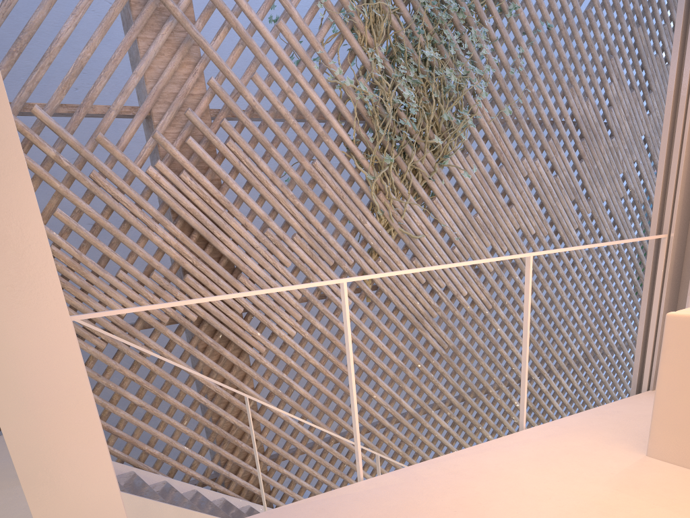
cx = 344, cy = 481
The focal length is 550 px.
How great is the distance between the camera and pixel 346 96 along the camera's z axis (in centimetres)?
257

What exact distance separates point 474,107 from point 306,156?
107 cm

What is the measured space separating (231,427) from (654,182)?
144 inches

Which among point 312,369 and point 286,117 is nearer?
point 286,117

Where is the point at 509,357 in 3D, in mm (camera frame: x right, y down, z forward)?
(1091, -827, 3671)

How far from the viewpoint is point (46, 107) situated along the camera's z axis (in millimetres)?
1951

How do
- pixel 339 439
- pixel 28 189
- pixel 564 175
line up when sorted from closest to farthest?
1. pixel 28 189
2. pixel 339 439
3. pixel 564 175

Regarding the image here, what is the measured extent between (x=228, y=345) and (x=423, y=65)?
1.67m

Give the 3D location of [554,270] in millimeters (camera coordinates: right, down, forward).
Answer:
(1420, -1433, 3763)

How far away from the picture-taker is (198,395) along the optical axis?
2.51 meters

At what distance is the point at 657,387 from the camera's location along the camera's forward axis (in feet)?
4.32

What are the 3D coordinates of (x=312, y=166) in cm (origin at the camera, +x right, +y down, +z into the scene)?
(-15, -143, 251)

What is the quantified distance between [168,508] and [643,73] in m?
6.03

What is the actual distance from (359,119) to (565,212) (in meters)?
1.62

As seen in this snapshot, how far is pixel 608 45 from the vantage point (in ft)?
11.1

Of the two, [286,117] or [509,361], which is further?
[509,361]

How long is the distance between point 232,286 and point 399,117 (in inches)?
47.2

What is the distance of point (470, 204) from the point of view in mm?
3190

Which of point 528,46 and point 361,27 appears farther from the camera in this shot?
point 528,46

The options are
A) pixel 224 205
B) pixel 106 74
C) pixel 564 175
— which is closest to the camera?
pixel 106 74

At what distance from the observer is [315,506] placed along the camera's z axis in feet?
4.28

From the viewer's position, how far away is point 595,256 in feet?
12.8

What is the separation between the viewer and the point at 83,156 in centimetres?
201
